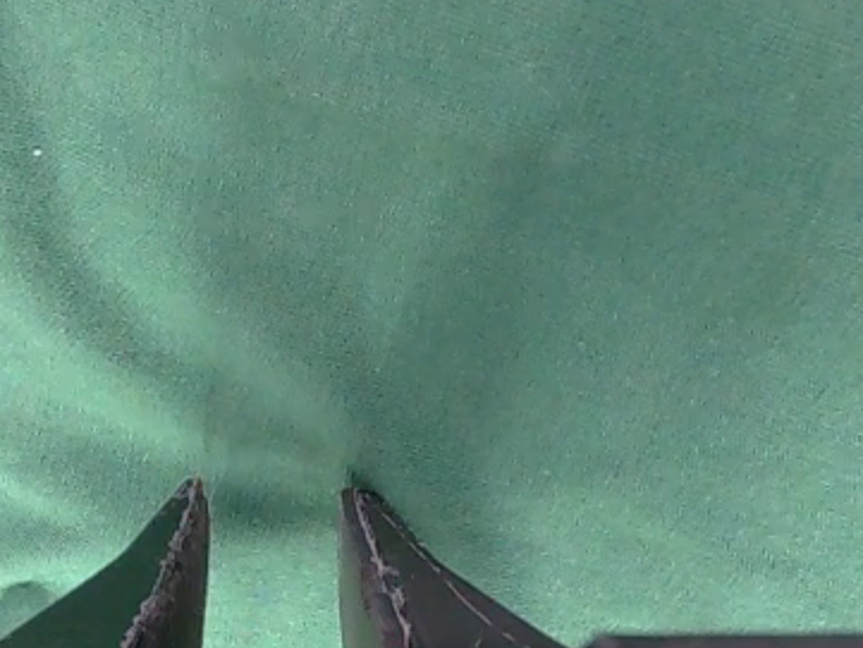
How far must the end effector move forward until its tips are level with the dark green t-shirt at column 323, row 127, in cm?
2.3 centimetres
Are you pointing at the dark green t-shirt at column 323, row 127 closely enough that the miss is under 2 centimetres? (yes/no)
No
